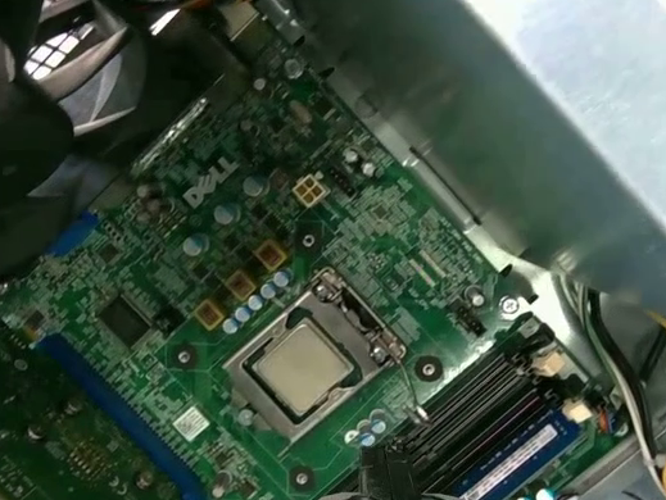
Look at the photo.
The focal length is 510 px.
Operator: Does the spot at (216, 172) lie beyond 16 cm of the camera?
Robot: Yep.
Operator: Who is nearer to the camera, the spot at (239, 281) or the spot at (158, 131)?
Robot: spot at (158, 131)
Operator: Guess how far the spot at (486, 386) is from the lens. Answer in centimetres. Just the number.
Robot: 21.1
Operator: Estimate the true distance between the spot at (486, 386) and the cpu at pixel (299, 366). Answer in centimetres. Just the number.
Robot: 7.9
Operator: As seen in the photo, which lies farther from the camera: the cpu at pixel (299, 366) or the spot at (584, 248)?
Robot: cpu at pixel (299, 366)
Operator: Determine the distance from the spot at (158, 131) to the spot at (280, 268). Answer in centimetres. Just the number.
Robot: 7.7
